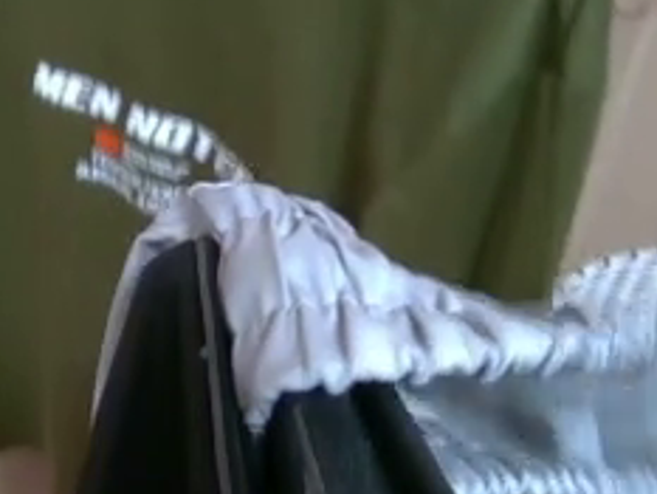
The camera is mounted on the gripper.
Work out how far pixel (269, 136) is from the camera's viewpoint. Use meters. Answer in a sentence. Its depth is about 0.473m.
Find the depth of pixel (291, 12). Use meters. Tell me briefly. Looks like 0.435m.
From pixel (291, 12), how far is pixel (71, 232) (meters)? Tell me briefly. approx 0.218m
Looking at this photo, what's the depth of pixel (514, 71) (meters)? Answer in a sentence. It's 0.407m away.
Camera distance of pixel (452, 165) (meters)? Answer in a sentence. The depth is 0.434m.
